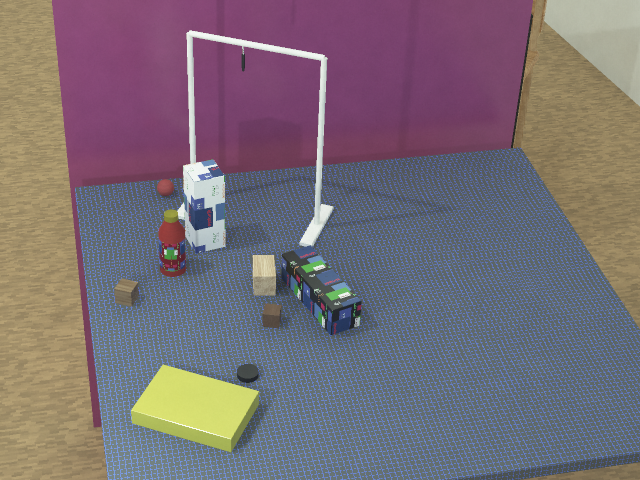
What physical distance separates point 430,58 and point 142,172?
0.758 metres

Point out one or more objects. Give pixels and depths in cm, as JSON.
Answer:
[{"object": "box", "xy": [195, 408], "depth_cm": 228.5}, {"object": "cube", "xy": [272, 315], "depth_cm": 251.2}]

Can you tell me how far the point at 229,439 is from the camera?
7.307ft

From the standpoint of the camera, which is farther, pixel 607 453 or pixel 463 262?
pixel 463 262

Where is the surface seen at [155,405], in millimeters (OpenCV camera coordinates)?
(-304, 306, 2287)

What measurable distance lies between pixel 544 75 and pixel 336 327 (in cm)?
304.3

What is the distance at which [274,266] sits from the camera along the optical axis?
8.560 feet

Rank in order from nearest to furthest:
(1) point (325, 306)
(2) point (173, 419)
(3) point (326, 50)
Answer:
1. (2) point (173, 419)
2. (1) point (325, 306)
3. (3) point (326, 50)

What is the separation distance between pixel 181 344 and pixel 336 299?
1.065 feet

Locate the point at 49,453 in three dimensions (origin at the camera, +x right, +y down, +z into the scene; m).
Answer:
(-0.745, 0.588, 3.409)

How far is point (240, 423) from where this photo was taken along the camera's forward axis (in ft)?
7.411

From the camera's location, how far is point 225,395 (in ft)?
7.597

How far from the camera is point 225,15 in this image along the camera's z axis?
283.3 cm

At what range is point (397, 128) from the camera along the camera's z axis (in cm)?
312.2

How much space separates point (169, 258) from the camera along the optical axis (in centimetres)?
262.5

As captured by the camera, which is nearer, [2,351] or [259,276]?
[259,276]

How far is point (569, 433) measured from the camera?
231.8cm

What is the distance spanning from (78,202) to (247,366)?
698 mm
